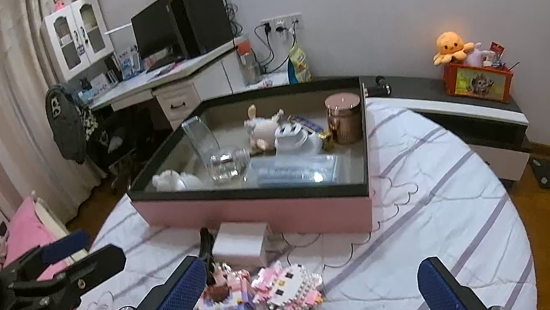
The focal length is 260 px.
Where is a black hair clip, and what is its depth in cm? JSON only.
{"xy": [208, 251], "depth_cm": 22.5}
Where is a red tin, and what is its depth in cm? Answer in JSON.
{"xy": [477, 80], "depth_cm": 88.3}
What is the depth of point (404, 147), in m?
0.296
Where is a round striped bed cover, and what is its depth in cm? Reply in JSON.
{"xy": [397, 275], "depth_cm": 18.7}
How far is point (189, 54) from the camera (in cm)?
108.9
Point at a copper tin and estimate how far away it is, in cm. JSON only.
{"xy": [345, 117], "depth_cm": 29.5}
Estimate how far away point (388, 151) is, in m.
0.295
